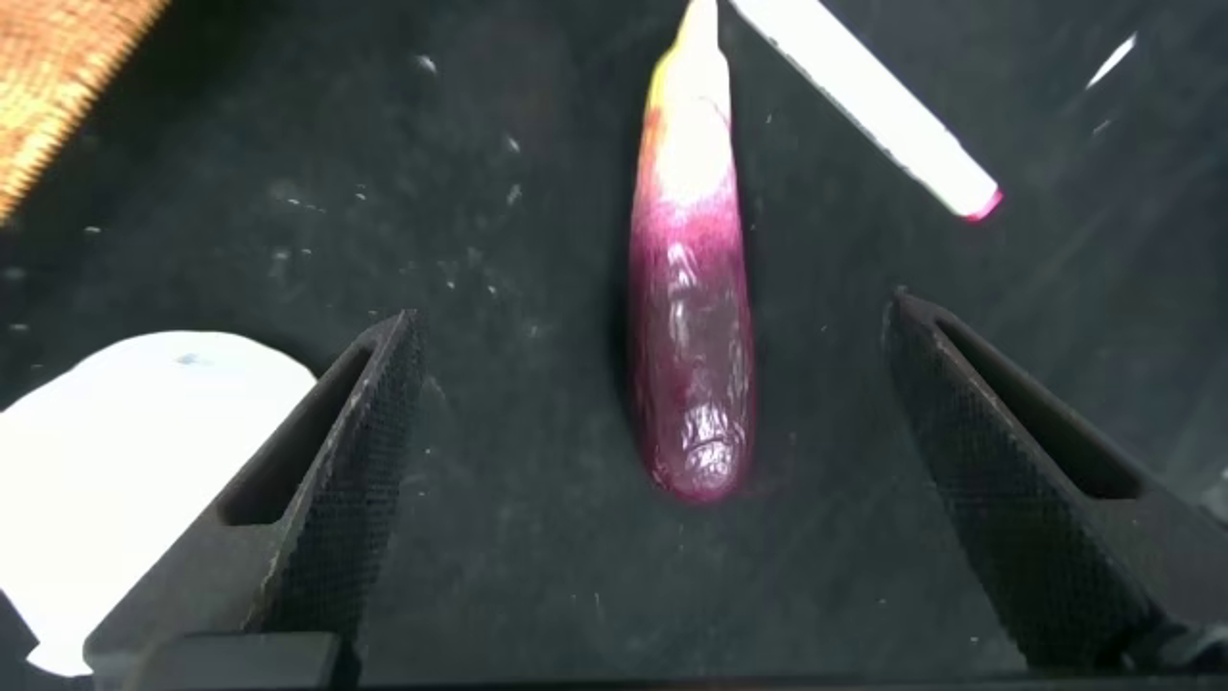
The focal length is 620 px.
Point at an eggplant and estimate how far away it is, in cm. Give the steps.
Pixel: (695, 329)
Opposite edges: (629, 254), (743, 249)
Span in the image = √((743 − 629)² + (254 − 249)²) = 114 px
Physical span ≈ 3.6 cm
Distance from the camera = focal length × physical span ÷ span in the image = 620 × 3.6 ÷ 114 = 19.6 cm
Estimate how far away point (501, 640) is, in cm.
24.0
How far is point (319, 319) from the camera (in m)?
0.209
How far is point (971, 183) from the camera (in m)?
0.231
